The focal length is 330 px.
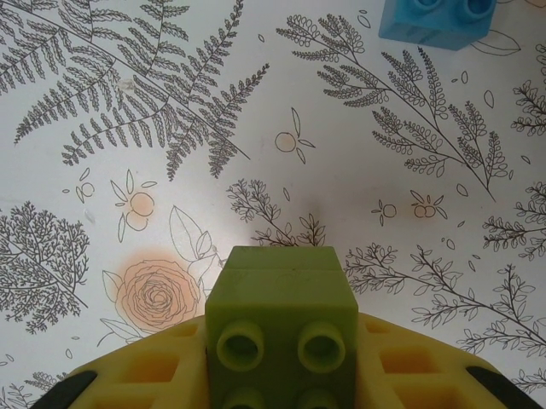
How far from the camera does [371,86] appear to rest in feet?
0.427

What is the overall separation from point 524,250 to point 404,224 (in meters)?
0.053

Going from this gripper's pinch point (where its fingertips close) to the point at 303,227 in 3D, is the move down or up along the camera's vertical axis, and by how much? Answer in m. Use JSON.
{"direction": "up", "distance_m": 0.026}

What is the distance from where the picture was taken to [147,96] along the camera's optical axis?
0.439 feet

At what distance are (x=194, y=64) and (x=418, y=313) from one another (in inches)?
5.63

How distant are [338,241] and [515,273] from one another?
7.9 cm

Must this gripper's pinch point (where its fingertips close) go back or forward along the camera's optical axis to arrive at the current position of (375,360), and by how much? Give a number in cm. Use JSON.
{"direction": "back", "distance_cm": 2.7}

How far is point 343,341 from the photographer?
0.245 feet

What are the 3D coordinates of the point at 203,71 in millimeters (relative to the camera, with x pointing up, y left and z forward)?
(53, 28, 131)

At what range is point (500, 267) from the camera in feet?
0.470

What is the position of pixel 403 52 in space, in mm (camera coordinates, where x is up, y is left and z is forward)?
(58, -49, 127)

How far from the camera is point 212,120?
13.5cm

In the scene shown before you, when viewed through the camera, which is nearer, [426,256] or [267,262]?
[267,262]

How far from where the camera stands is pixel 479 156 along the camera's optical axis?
13.4 centimetres

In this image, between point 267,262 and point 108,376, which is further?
point 267,262

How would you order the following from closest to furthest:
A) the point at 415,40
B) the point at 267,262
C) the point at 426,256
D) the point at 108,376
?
the point at 108,376, the point at 267,262, the point at 415,40, the point at 426,256

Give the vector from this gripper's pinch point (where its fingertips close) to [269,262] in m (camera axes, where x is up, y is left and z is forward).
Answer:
(0.019, 0.003, 0.004)

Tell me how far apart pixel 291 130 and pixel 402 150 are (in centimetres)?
4.6

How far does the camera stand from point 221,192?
0.141 metres

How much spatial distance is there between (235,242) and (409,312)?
8.4 cm

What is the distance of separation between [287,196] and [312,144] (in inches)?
0.94

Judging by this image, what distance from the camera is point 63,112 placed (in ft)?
0.448

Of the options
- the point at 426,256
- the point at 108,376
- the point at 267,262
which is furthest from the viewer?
the point at 426,256

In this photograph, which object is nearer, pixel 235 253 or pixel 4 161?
pixel 235 253

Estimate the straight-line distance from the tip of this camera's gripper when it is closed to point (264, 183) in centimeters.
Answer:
6.4

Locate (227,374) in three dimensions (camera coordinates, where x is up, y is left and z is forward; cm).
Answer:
(-4.0, 1.1, 7.7)

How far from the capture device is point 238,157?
13.8cm
